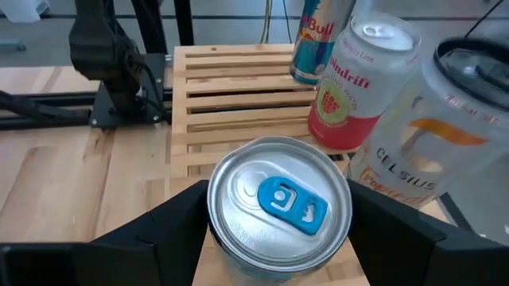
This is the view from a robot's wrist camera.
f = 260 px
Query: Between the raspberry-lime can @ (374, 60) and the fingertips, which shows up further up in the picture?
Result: the raspberry-lime can @ (374, 60)
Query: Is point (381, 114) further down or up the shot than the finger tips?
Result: up
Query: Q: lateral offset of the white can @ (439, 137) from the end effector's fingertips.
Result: right: 7.8 cm
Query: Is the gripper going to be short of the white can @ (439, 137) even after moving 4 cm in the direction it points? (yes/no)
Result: no
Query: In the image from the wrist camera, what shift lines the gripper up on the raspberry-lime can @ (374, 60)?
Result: right: 8.0 cm / up: 4.7 cm
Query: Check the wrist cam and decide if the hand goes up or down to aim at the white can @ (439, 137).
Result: up
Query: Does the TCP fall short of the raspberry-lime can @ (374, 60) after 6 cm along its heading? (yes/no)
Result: yes
